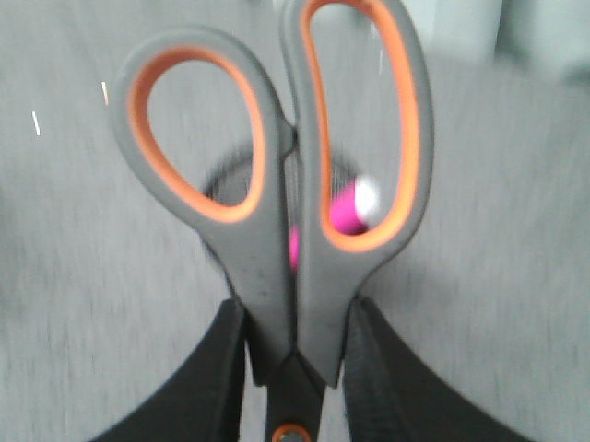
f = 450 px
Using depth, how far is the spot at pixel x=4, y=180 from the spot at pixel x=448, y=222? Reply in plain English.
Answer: That's roughly 38.3 centimeters.
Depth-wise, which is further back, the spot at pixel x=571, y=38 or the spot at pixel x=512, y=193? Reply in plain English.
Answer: The spot at pixel x=571, y=38 sits farther back.
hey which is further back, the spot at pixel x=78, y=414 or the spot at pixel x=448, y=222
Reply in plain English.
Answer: The farther one is the spot at pixel x=448, y=222.
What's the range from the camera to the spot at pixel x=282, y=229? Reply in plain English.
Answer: It's 10.7 centimeters away.
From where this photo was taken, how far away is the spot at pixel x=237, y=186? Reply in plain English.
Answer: 26.6 centimeters from the camera.
